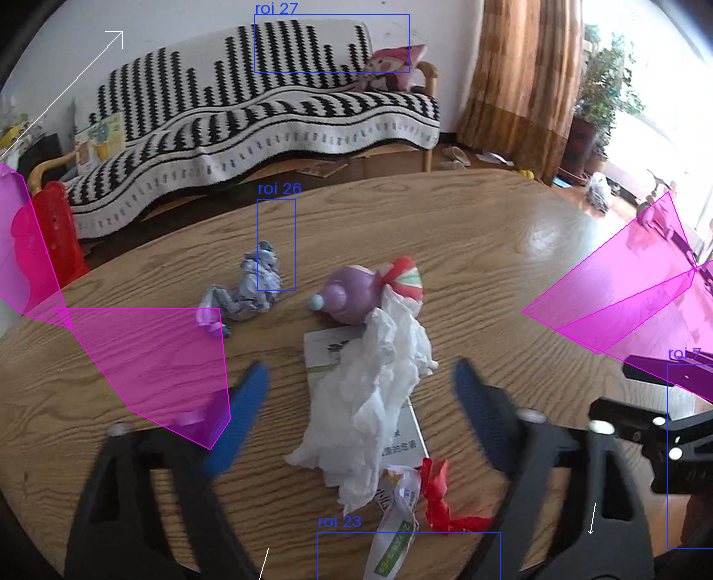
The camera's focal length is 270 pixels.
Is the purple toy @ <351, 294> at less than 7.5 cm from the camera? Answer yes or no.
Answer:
no
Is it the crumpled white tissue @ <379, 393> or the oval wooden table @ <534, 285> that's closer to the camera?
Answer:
Closer: the crumpled white tissue
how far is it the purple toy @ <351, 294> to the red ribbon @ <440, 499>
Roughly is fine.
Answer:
About 12 cm, straight-line.
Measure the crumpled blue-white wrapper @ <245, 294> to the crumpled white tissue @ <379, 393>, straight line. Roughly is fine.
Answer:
Just about 12 cm.
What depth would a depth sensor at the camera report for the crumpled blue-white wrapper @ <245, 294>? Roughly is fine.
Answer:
I'd estimate 18 cm.
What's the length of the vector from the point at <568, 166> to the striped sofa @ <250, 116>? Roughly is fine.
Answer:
About 238 cm, straight-line.
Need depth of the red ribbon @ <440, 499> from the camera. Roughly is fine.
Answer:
Somewhere near 10 cm.
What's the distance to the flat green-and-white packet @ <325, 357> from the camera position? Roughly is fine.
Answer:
Estimated at 16 cm.
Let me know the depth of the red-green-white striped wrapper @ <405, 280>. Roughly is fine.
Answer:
Roughly 16 cm from the viewpoint.
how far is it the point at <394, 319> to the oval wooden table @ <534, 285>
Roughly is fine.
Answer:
That's roughly 18 cm.
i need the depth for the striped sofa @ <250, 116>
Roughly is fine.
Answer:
About 68 cm from the camera.
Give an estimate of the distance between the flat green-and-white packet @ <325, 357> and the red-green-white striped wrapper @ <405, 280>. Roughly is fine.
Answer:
Estimated: 7 cm.
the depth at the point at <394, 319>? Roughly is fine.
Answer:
About 14 cm.
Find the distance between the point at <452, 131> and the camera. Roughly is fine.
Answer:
187 cm, roughly.
